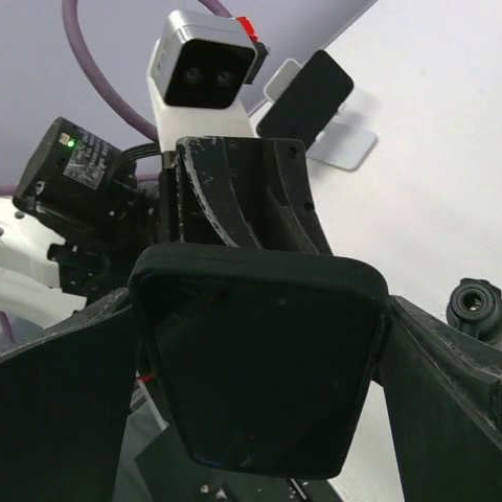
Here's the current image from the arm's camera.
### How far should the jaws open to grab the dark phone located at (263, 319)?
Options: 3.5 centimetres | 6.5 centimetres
6.5 centimetres

